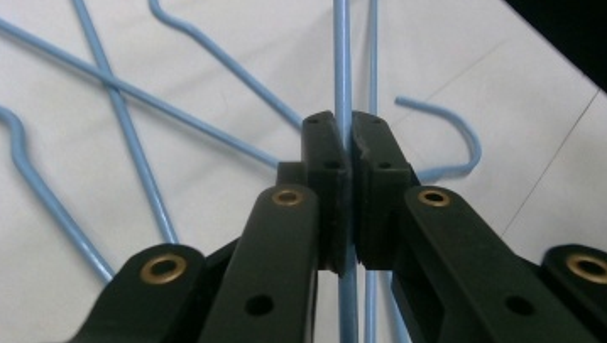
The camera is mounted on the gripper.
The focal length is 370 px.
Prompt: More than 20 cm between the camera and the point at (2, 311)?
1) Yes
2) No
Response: 2) No

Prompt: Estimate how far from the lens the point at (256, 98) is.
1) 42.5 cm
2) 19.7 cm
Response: 2) 19.7 cm

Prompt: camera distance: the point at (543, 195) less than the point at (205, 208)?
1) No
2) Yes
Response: 1) No

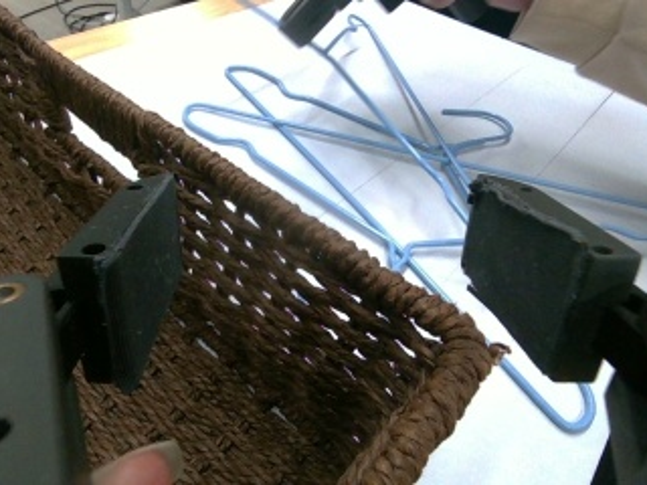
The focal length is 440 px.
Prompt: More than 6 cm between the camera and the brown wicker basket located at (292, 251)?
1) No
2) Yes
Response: 2) Yes

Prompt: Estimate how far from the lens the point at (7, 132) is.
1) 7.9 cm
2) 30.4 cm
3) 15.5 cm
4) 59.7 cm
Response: 2) 30.4 cm

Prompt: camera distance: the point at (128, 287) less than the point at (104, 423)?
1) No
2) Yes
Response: 2) Yes

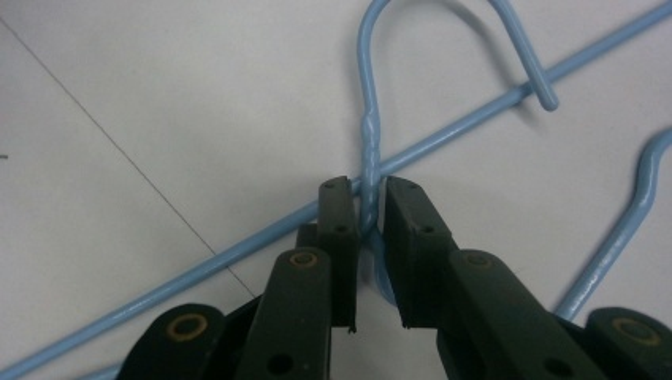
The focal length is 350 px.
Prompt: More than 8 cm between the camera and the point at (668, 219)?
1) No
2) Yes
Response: 2) Yes

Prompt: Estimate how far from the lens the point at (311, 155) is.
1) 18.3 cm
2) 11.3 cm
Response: 2) 11.3 cm

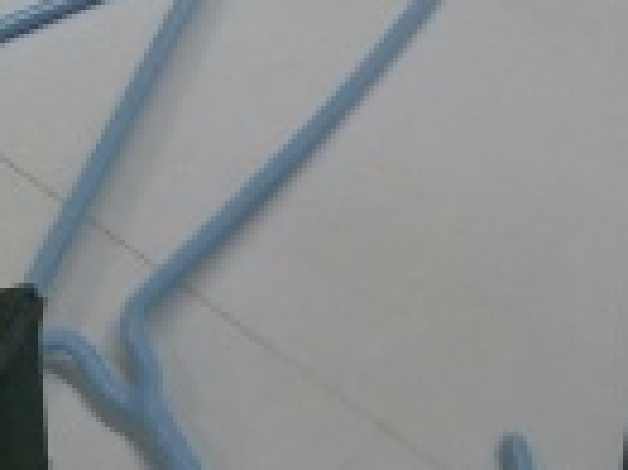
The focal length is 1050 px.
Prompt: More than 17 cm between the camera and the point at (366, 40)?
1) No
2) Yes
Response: 2) Yes

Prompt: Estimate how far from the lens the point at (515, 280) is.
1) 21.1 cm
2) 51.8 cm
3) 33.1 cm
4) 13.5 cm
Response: 1) 21.1 cm

